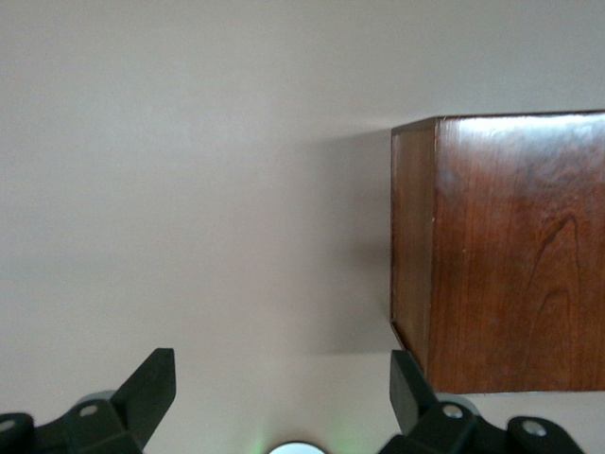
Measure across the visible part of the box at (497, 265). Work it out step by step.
Real size ≈ 34.1 cm
Edge pixels: (497, 115), (497, 391)
Size in the image = 391 − 115 = 276 px
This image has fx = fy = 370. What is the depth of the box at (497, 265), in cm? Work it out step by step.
Depth = focal length × real size ÷ size in the image = 370 × 34.1 ÷ 276 = 45.7 cm
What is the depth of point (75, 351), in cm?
69.3
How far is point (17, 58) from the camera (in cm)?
58.6
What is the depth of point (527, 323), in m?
0.45
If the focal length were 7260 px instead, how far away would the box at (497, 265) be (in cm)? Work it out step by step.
Depth = focal length × real size ÷ size in the image = 7260 × 34.1 ÷ 276 = 897.0 cm
